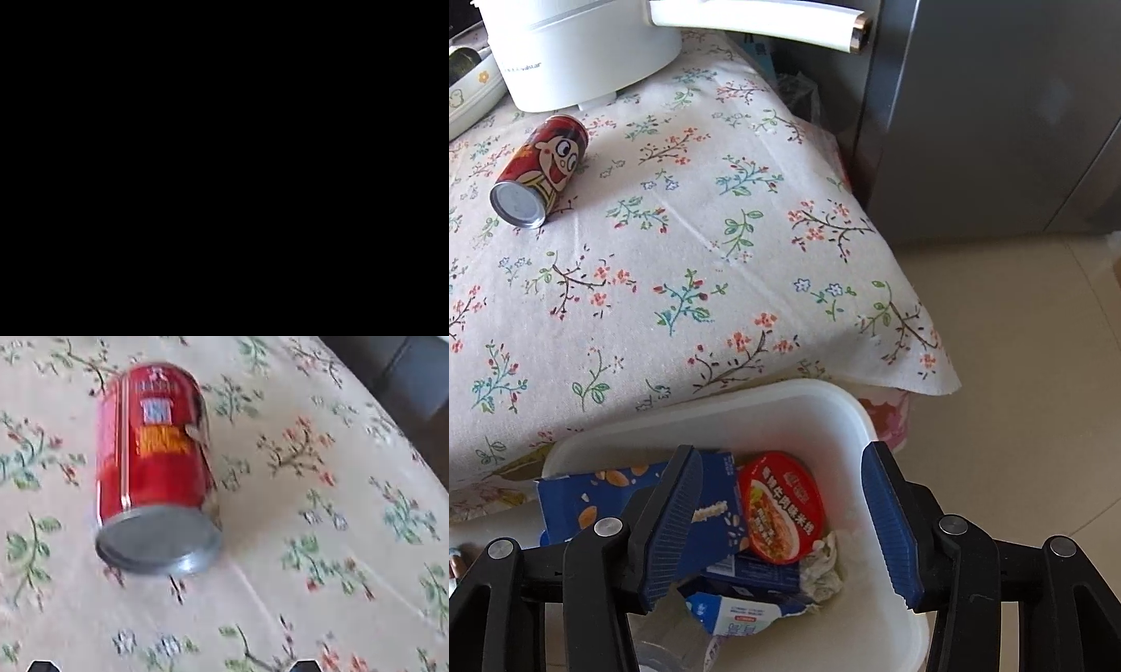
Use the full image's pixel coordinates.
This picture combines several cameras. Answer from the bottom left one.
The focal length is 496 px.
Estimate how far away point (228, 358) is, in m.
0.316
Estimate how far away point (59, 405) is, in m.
0.253
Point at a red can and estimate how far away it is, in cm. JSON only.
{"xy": [156, 470], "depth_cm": 18.4}
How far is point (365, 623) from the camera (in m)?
0.232
